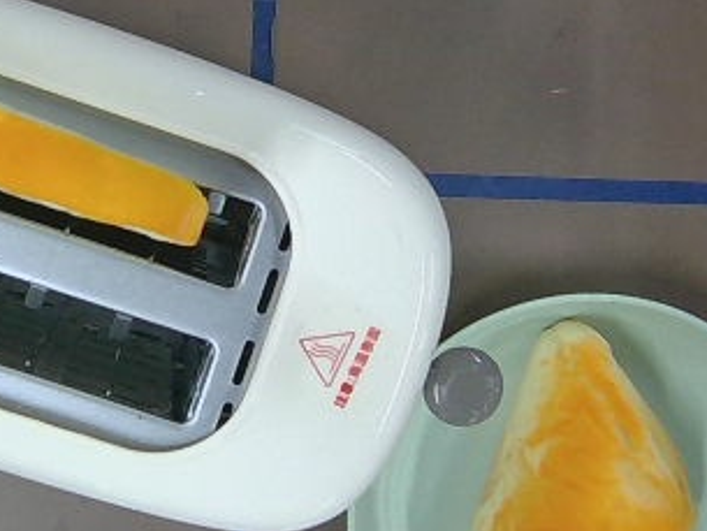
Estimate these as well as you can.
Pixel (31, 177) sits 21.8cm from the camera.
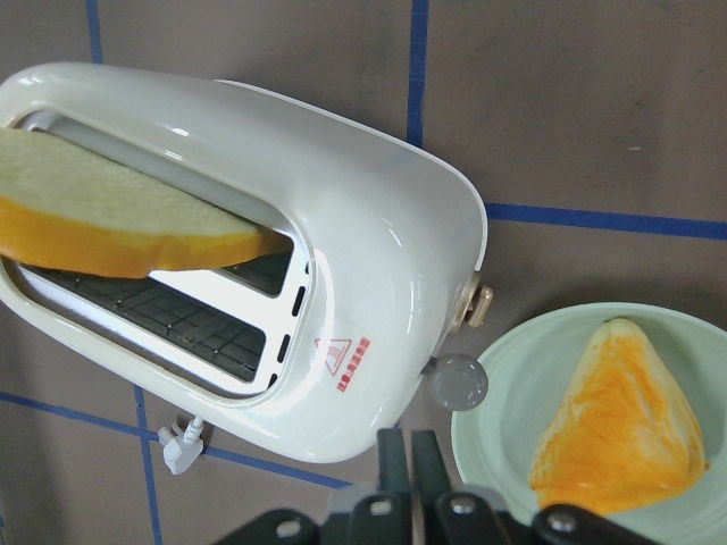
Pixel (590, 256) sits 31.9cm from the camera.
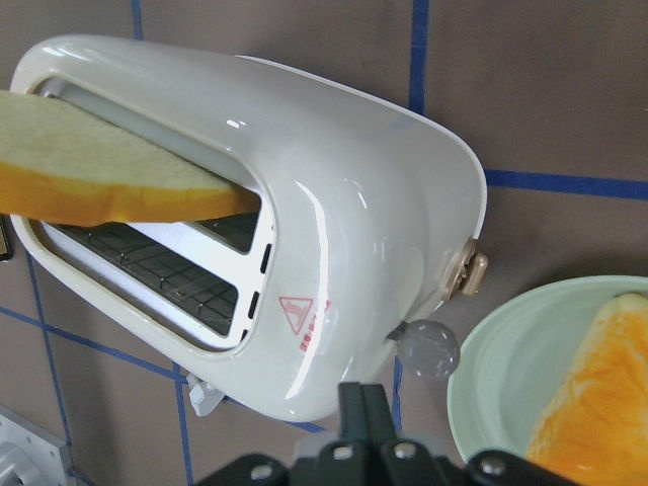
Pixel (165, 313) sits 22.0cm from the camera.
